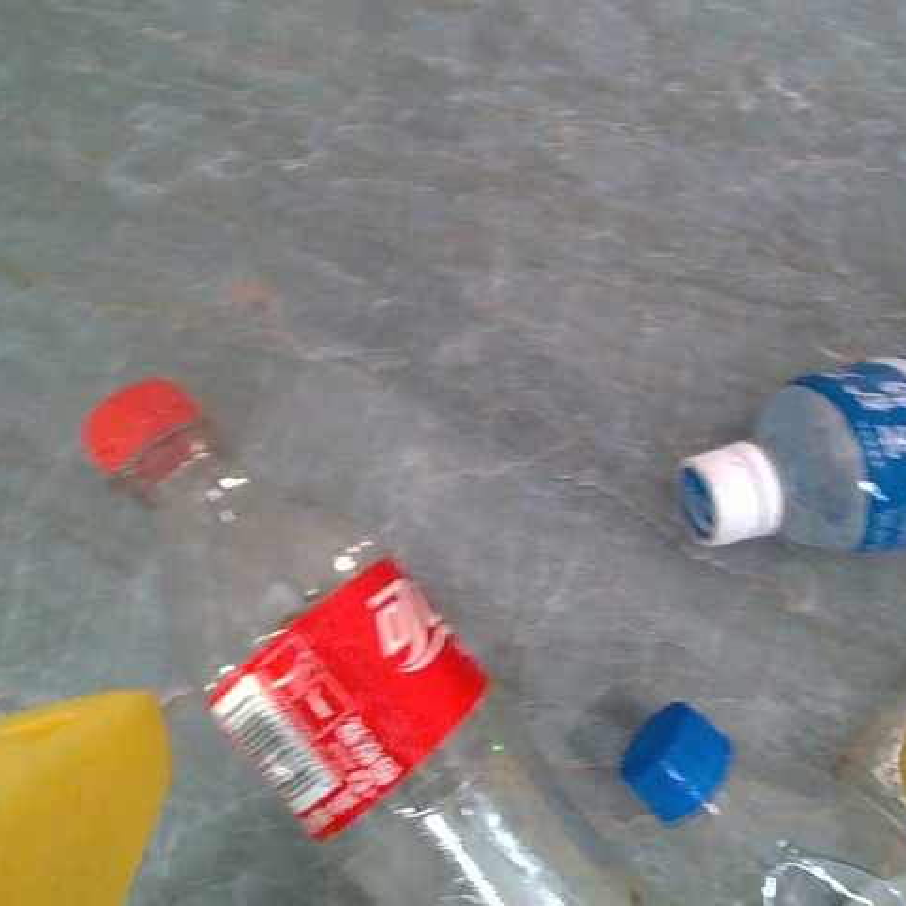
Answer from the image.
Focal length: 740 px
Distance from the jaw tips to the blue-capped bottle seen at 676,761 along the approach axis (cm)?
Something like 7.8 cm.
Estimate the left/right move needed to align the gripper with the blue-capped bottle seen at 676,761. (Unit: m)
Best guess: 0.039 m to the right.
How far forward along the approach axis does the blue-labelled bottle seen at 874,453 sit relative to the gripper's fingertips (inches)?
Close to 5.1 in.
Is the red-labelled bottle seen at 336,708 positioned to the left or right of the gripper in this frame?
Left, as far as I can tell.
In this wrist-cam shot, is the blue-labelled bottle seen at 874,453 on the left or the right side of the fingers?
I'd say right.
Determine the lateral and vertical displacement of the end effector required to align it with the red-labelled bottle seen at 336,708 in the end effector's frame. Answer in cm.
Move the gripper 4.7 cm to the left and 5.8 cm down.
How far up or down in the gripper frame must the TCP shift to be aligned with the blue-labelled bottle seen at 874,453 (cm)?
It's 2.4 cm down in the gripper's frame.
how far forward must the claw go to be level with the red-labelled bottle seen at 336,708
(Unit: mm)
Something like 61 mm.
